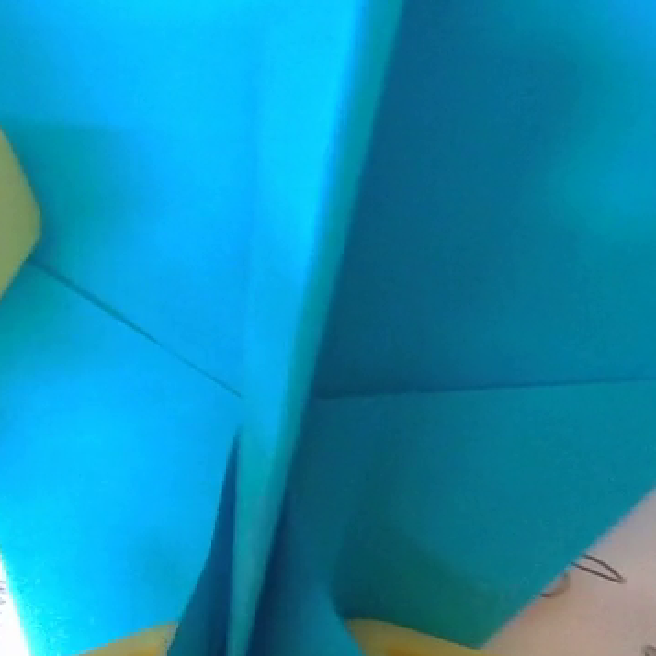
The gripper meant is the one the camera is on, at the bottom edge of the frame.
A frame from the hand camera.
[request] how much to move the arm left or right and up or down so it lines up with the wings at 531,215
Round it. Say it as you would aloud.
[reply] Right three centimetres / up six centimetres.
